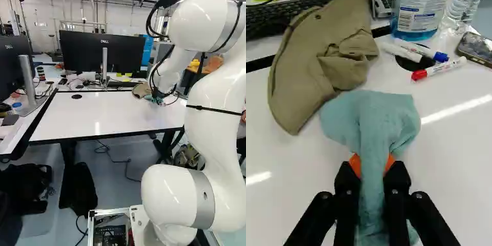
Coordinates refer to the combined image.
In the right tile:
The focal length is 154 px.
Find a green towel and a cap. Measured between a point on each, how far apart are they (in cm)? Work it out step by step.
Green towel: at (377, 121), depth ≈ 13.6 cm
Cap: at (323, 53), depth ≈ 29.7 cm
Difference across the image ≈ 17.2 cm
Depth difference = 29.7 - 13.6 = 16.1 cm
Total distance = √(difference across the image² + depth difference²) = √(17.2² + 16.1²) = 23.6 cm
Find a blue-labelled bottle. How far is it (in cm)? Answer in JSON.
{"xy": [421, 8], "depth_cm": 30.1}
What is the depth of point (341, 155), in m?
0.247
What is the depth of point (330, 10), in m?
0.347
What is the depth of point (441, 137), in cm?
25.8
